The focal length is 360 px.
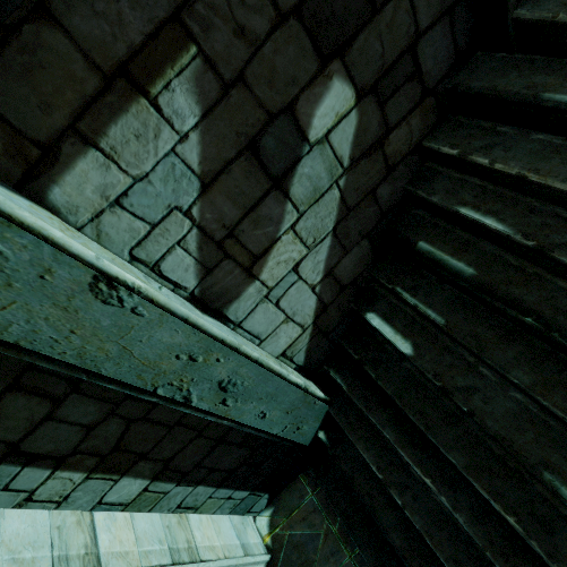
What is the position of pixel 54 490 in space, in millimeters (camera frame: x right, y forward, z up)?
(-1744, 2726, -1574)

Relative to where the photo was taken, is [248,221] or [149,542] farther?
[149,542]

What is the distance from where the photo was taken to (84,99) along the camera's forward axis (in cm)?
152

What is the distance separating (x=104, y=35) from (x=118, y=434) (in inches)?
102

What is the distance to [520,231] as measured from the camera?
230cm

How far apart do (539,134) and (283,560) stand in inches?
178

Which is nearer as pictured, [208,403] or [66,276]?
[66,276]

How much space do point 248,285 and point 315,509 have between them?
289 centimetres

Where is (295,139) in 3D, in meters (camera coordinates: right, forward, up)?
(0.07, 2.18, 0.87)

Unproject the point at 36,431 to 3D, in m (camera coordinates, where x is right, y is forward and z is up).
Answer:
(-1.62, 2.34, -0.97)

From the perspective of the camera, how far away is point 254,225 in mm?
2351

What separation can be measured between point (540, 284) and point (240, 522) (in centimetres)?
380

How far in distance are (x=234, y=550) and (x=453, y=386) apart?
275 cm

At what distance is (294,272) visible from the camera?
2.82 meters

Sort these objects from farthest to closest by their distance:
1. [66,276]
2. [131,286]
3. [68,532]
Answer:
[68,532], [131,286], [66,276]

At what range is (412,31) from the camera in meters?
2.20

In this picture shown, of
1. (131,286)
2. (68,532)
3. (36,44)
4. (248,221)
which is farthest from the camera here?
(68,532)

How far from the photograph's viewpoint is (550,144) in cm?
224

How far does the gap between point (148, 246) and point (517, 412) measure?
8.36 ft

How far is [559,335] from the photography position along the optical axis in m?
2.14

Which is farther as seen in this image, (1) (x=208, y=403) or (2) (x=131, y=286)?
(1) (x=208, y=403)

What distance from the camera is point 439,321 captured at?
275 cm

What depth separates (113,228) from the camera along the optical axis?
1.89 m
